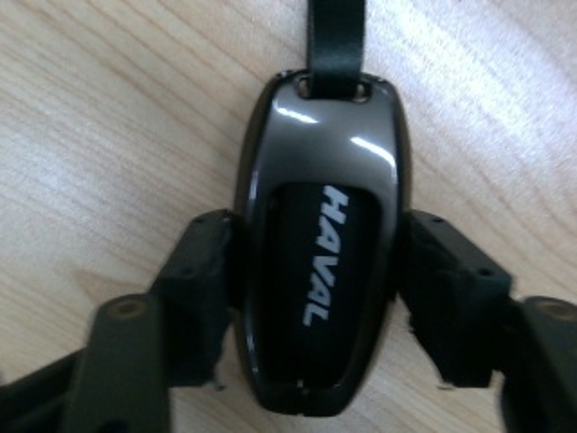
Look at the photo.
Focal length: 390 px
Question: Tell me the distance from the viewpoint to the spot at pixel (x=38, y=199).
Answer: 10.9 centimetres.

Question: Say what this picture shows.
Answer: A dark, glossy key fob with HAVAL written on it sits between two black gripper fingers above a light wood-grain surface.

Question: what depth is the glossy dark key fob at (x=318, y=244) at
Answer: 8.0 centimetres.

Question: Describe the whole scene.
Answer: A black gripper reaches in from the bottom, with one finger on each side of a shiny dark key fob marked HAVAL. A black strap is attached to the top of the fob and runs out of view. The surface behind is pale wood grain, with light reflecting off it at the upper right.

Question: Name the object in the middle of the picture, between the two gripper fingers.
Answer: It is a car key fob.

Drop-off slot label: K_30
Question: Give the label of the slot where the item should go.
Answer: K_30

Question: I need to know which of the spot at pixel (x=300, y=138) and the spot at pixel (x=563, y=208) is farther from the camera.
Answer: The spot at pixel (x=563, y=208).

